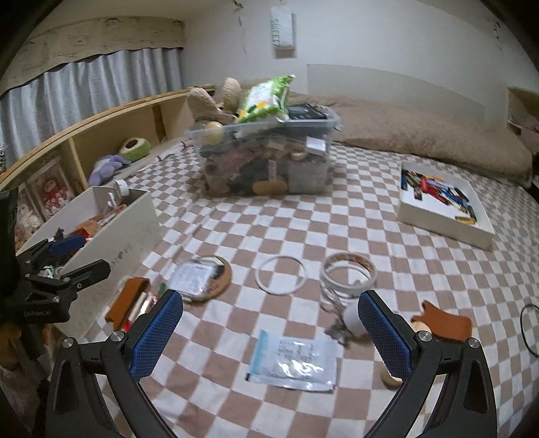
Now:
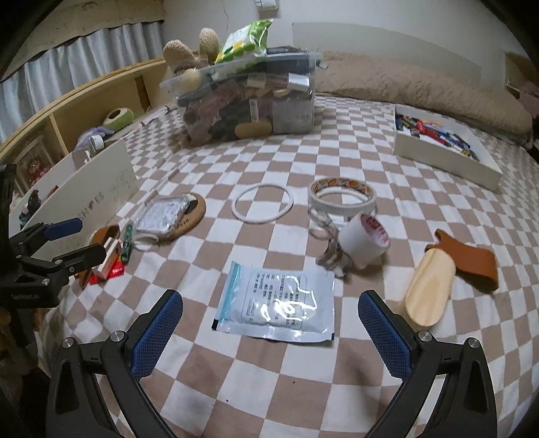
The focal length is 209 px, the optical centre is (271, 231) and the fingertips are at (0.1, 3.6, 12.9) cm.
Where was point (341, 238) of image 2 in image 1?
[344, 316]
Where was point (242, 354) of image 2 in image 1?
[268, 398]
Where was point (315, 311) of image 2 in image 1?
[323, 370]
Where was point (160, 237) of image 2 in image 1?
[193, 299]
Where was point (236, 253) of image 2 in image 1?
[261, 321]
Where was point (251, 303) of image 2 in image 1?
[276, 362]
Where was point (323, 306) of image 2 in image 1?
[328, 365]
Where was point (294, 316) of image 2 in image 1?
[308, 373]
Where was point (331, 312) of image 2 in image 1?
[333, 370]
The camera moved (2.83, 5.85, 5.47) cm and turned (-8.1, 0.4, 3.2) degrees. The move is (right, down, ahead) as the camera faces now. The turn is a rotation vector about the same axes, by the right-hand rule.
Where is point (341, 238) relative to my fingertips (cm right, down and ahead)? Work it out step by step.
Match in image 1: (344, 316)
Lens distortion: too large to triangulate
Depth by eye ≈ 17.9 cm
Right of the camera ≈ 6.2 cm
Down from the camera ≈ 0.6 cm
From the fingertips = (right, down, depth) - fingertips = (6.2, 0.6, 17.9) - (0.1, 3.6, 12.9) = (6.1, -3.0, 5.0) cm
Would the fingertips close on that exact spot? no
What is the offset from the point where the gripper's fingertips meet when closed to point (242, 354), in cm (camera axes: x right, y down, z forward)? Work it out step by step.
Match in image 1: (268, 398)
Lens distortion: too large to triangulate
Depth by eye ≈ 14.3 cm
Right of the camera ≈ -2.3 cm
Down from the camera ≈ 9.7 cm
From the fingertips = (right, down, depth) - fingertips = (-2.3, 9.7, 14.3) - (0.1, 3.6, 12.9) = (-2.4, 6.1, 1.4) cm
Would the fingertips close on that exact spot? no
